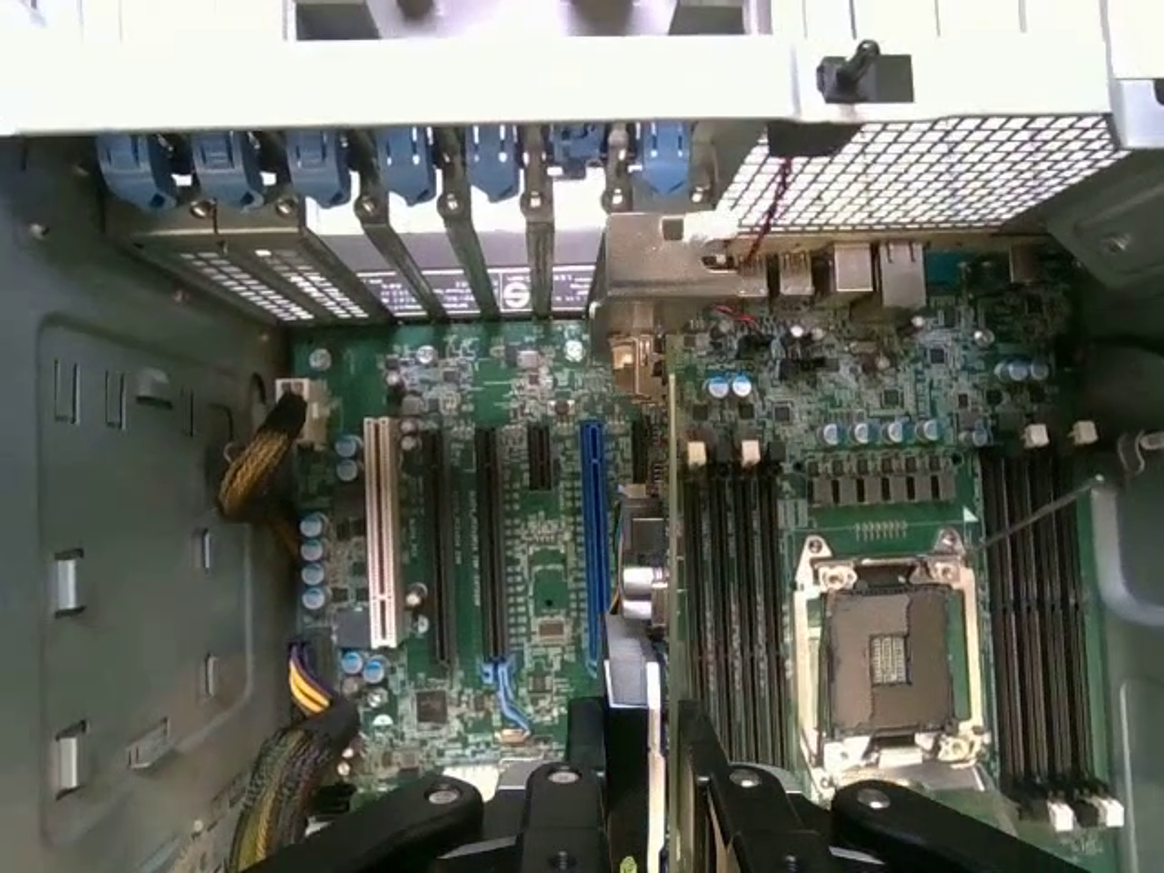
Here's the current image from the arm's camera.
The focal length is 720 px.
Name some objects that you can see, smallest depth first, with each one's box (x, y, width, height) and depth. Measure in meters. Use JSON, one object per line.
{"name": "black cable bundle", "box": [227, 698, 131, 175], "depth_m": 0.202}
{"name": "black cable bundle", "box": [218, 391, 89, 129], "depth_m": 0.213}
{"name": "blue cable", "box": [497, 662, 36, 71], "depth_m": 0.274}
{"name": "green computer motherboard", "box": [293, 255, 824, 616], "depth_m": 0.285}

